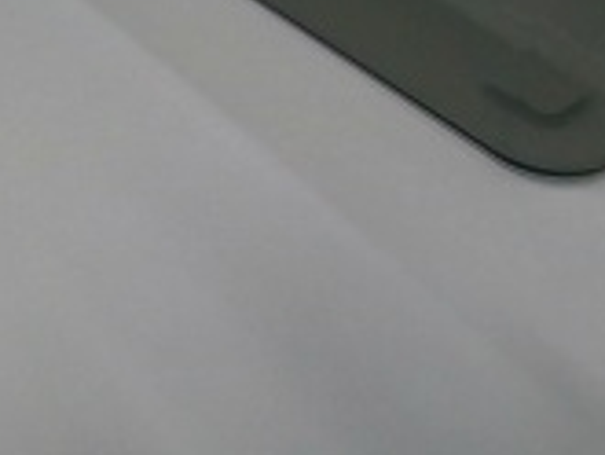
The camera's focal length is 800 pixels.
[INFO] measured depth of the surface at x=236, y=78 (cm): 23.0
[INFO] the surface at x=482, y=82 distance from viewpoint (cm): 22.6
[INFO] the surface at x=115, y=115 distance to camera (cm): 22.0
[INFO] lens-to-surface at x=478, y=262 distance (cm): 18.4
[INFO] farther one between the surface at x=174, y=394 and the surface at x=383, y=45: surface at x=383, y=45
